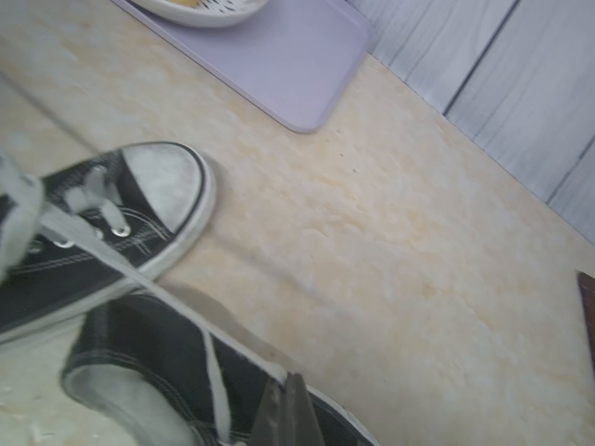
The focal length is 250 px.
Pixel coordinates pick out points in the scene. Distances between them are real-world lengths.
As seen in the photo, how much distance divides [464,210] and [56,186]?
414 mm

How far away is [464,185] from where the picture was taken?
1.174 feet

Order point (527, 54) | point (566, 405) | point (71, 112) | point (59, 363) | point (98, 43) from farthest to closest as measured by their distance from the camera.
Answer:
1. point (527, 54)
2. point (566, 405)
3. point (98, 43)
4. point (71, 112)
5. point (59, 363)

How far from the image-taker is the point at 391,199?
11.72 inches

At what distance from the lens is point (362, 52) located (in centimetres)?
37.7

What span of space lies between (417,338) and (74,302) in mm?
274

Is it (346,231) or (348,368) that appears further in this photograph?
(346,231)

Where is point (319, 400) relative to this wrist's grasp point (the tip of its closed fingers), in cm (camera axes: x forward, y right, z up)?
(7.0, 1.8, -5.6)

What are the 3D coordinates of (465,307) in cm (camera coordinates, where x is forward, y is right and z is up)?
(27.7, 18.3, -8.7)

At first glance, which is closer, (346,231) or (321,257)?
(321,257)

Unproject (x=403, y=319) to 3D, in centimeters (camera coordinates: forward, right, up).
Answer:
(24.4, 10.3, -8.8)

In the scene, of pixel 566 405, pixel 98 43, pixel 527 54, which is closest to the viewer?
pixel 98 43

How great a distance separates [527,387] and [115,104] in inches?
19.05

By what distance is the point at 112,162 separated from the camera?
0.166 m

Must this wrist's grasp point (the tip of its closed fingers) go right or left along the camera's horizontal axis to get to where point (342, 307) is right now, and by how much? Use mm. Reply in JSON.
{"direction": "right", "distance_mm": 44}

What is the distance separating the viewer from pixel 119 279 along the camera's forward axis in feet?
0.504

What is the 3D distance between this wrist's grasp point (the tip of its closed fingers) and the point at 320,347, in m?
0.122

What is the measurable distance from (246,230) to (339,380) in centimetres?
13.9

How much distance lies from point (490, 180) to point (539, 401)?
0.868 ft

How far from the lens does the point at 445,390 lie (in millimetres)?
232

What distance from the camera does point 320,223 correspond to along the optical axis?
249 millimetres

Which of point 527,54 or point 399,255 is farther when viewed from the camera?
point 527,54

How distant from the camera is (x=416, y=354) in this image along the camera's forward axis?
0.769 ft

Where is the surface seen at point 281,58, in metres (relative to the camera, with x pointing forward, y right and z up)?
(0.310, -0.020, 0.184)

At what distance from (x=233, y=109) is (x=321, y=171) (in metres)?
0.110

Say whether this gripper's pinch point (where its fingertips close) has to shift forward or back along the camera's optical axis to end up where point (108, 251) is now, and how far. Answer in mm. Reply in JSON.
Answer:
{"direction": "forward", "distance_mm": 59}

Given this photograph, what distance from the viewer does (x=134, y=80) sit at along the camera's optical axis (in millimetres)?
233
